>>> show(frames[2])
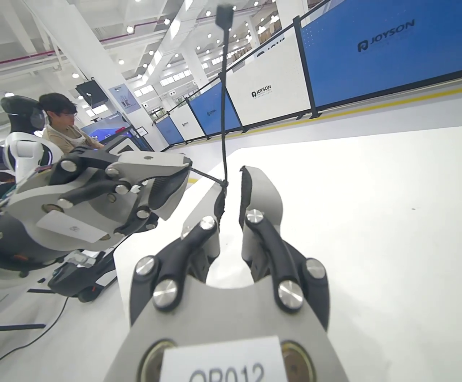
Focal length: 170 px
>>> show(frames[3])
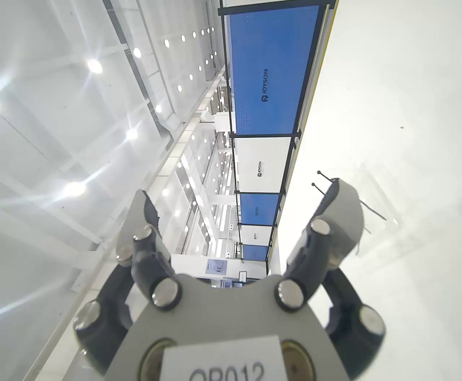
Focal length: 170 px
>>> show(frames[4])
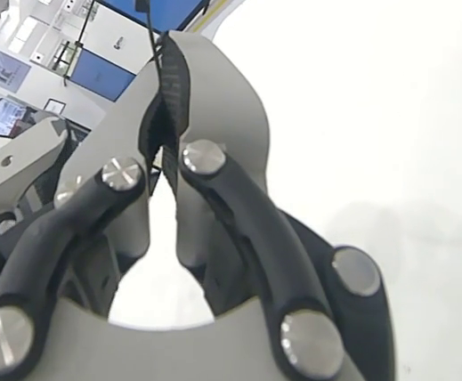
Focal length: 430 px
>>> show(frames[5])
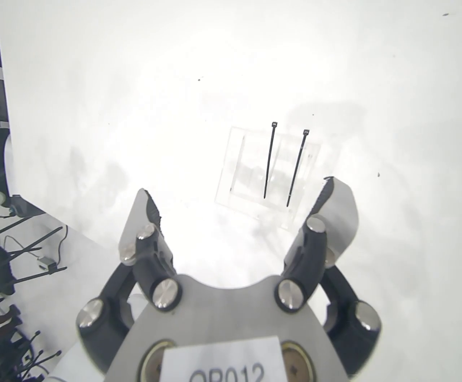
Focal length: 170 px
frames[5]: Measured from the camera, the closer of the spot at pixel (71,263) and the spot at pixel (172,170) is the spot at pixel (172,170).
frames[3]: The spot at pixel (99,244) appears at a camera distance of 11 feet.
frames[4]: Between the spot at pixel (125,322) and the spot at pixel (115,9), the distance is 13 feet.
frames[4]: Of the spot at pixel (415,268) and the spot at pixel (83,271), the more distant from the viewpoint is the spot at pixel (415,268).
